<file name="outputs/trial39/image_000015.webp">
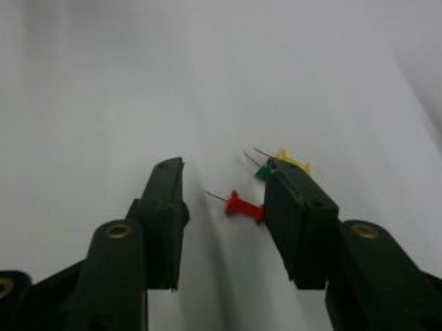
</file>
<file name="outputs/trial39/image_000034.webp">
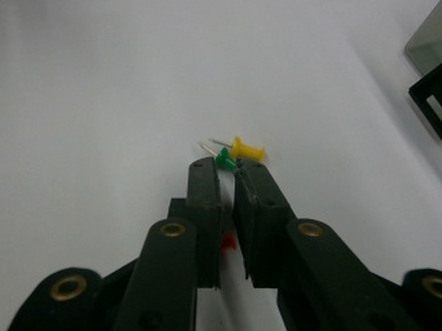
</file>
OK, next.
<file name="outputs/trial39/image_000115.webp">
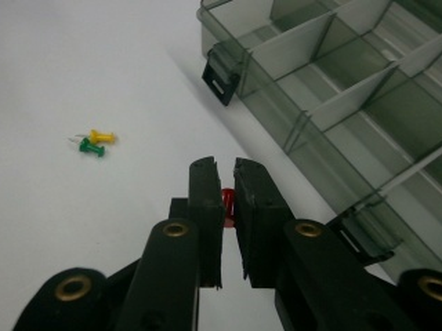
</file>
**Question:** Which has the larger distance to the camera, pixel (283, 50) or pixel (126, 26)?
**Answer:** Pixel (126, 26).

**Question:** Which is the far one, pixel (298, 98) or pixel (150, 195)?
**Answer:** Pixel (298, 98).

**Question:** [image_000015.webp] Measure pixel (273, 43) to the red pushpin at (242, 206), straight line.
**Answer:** 8.7 cm.

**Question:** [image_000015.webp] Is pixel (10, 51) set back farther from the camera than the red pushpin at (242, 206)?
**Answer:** Yes.

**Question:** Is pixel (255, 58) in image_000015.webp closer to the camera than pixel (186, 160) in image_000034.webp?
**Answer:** No.

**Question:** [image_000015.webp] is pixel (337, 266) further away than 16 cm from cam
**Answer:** No.

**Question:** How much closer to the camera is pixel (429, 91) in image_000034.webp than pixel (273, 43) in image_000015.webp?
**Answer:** 2.4 cm.

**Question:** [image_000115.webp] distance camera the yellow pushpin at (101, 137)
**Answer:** 17.6 cm.

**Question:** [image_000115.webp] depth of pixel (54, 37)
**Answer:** 21.4 cm.

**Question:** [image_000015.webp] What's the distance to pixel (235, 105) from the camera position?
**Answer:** 13.5 cm.

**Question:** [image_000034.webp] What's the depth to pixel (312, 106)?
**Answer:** 13.6 cm.

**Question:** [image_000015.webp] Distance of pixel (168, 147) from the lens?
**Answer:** 12.4 cm.

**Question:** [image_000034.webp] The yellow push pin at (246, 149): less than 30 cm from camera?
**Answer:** Yes.

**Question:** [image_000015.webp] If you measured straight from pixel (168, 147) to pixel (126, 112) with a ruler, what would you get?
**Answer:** 2.6 cm.

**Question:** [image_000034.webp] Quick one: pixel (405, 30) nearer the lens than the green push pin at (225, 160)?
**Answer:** No.

